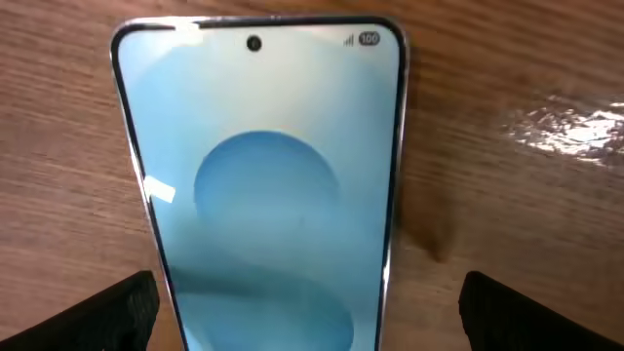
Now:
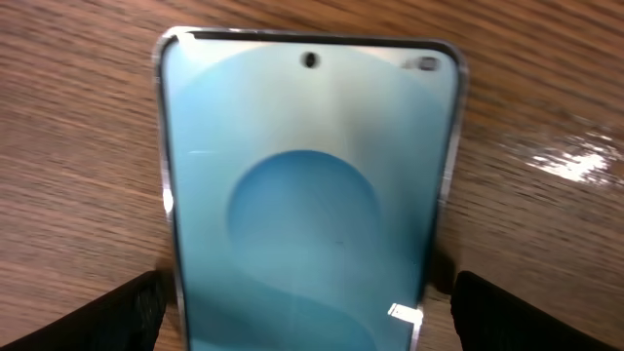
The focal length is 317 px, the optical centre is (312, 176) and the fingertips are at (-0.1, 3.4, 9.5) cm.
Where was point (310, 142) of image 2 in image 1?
[263, 123]
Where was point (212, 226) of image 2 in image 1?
[182, 206]
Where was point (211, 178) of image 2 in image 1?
[174, 162]
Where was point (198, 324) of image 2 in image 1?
[182, 294]
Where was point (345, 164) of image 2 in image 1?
[300, 141]
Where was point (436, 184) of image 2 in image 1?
[392, 157]
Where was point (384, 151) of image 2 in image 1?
[335, 127]
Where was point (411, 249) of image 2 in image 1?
[372, 217]
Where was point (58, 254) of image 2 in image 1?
[55, 238]
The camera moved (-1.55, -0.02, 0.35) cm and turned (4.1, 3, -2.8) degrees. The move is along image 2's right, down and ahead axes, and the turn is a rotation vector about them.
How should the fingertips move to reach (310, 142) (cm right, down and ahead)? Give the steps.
In image 1: (263, 123)
Lens distortion: small
Corrected for the turn = (263, 123) rotated by (-4.1, -3, 2.8) degrees = (249, 143)
Disparity in x = 249 - 310 = -61 px
Pixels from centre = 249 - 312 = -63 px
Depth = (focal length * move right - pixels from centre * move ahead) / disparity = (317 * (-1.55) - (-63) * 0.35) / (-61) = (-491.35 - (-22.05)) / (-61) = -469.3 / (-61) = 7.7 cm
Right of the camera = (x - centre x) * depth / focal length = (310 - 312) * 7.7 / 317 = 0.0 cm
Down from the camera = (y - centre y) * depth / focal length = (142 - 176) * 7.7 / 317 = -0.8 cm
Offset = (right, down, depth) - fingertips = (0.0, -0.8, 7.7) - (-0.1, 3.4, 9.5) = (0.1, -4.2, -1.8) cm
Is that point where the fingertips would close? no
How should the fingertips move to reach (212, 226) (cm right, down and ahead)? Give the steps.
In image 1: (182, 206)
Lens distortion: small
Corrected for the turn = (182, 206) rotated by (-4.1, -3, 2.8) degrees = (159, 223)
Disparity in x = 159 - 212 = -53 px
Pixels from centre = 159 - 312 = -153 px
Depth = (focal length * move right - pixels from centre * move ahead) / disparity = (317 * (-1.55) - (-153) * 0.35) / (-53) = (-491.35 - (-53.55)) / (-53) = -437.8 / (-53) = 8.3 cm
Right of the camera = (x - centre x) * depth / focal length = (212 - 312) * 8.3 / 317 = -2.6 cm
Down from the camera = (y - centre y) * depth / focal length = (226 - 176) * 8.3 / 317 = 1.3 cm
Offset = (right, down, depth) - fingertips = (-2.6, 1.3, 8.3) - (-0.1, 3.4, 9.5) = (-2.5, -2.1, -1.2) cm
Is that point where the fingertips would close? no
